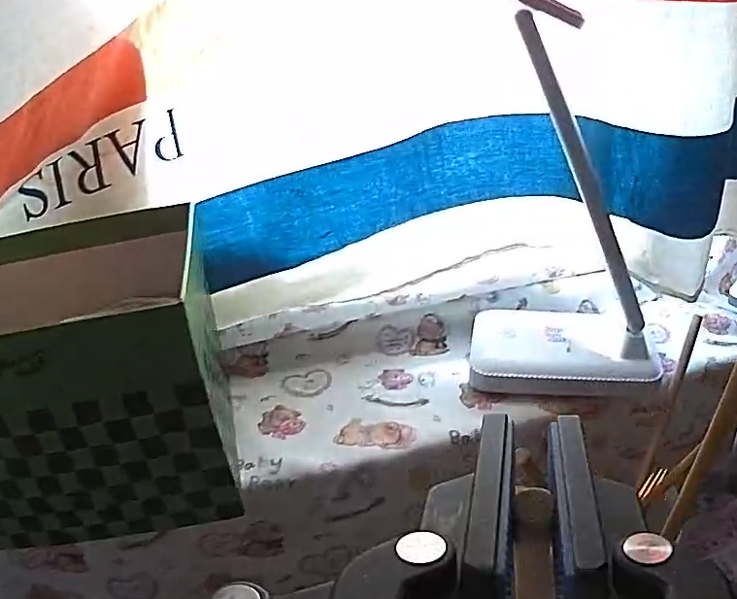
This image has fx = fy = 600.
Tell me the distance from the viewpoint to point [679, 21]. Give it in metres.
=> 0.261 m
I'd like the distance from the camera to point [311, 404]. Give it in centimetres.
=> 39.5 cm
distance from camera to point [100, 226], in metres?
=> 0.352 m
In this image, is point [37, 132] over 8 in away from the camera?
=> yes
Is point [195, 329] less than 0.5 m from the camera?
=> yes
